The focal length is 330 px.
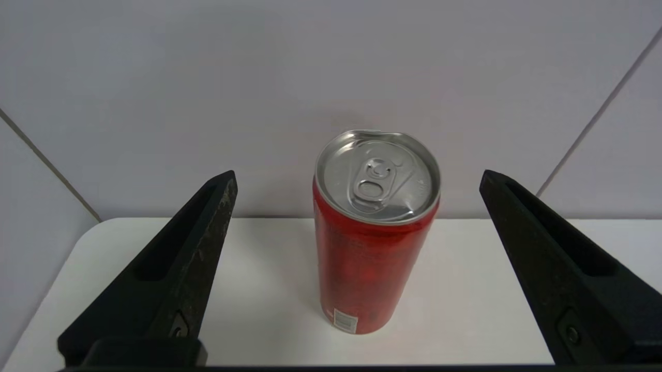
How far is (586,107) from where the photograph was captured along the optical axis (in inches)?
8.57

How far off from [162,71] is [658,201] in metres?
0.41

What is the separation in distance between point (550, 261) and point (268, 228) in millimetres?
246

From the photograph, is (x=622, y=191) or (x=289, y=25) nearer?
(x=289, y=25)

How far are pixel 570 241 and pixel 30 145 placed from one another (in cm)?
33.4

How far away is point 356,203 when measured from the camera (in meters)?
0.14

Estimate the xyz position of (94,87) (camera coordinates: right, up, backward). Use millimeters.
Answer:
(-149, 64, -209)

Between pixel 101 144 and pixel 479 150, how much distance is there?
0.28 metres

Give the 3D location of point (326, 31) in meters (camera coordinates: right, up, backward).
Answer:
(-0.002, 0.086, -0.182)

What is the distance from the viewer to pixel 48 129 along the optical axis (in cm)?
23.6

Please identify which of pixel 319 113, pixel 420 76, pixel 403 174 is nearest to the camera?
pixel 403 174

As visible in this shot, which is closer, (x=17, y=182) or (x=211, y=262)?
(x=211, y=262)

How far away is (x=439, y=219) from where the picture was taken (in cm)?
31.0

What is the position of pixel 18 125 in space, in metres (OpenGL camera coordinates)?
(-0.220, 0.044, -0.232)

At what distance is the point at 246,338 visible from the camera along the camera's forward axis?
242 millimetres

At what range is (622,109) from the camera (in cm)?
21.9

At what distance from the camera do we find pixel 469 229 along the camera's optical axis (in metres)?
0.30

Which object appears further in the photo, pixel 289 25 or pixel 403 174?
pixel 289 25

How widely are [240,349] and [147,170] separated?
0.516ft

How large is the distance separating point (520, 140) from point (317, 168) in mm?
175

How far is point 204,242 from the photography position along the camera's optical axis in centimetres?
9.0

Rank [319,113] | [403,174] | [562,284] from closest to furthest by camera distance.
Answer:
[562,284]
[403,174]
[319,113]

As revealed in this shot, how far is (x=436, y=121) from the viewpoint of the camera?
0.23 m
